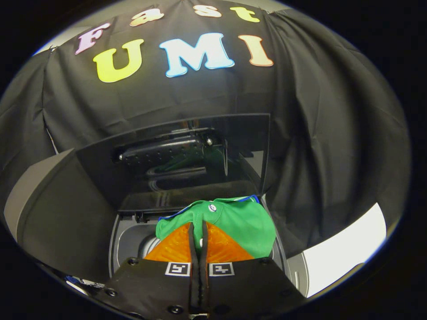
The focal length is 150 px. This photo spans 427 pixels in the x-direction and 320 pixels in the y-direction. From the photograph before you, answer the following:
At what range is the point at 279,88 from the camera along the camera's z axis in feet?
2.336

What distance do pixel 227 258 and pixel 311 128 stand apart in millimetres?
771

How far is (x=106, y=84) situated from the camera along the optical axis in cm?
52.9

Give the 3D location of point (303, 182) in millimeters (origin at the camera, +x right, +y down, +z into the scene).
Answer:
(577, 154, 792)

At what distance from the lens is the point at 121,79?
546 millimetres

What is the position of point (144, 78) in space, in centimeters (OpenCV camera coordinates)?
(-34.2, -49.3, 58.3)

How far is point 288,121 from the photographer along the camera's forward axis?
0.814m

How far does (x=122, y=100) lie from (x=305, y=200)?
4.176ft

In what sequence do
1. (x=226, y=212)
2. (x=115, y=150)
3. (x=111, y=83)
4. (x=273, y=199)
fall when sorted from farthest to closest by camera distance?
(x=273, y=199), (x=111, y=83), (x=115, y=150), (x=226, y=212)

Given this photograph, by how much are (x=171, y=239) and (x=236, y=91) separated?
31.19 inches

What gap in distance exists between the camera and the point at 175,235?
0.104 meters

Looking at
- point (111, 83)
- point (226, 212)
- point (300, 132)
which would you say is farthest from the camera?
point (300, 132)

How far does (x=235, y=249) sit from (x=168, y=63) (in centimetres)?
84.6

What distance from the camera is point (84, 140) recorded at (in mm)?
620

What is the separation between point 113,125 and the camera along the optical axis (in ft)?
2.148

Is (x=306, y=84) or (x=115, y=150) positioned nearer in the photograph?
(x=115, y=150)

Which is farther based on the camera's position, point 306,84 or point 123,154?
point 306,84

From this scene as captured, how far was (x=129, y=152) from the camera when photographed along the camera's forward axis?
0.226 metres

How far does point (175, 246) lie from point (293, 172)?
99.7 centimetres

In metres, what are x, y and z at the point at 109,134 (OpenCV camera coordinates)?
(-0.591, -0.175, 0.669)

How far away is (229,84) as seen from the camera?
2.205 feet

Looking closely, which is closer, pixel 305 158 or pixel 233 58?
pixel 233 58

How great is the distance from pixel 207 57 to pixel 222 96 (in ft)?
0.895
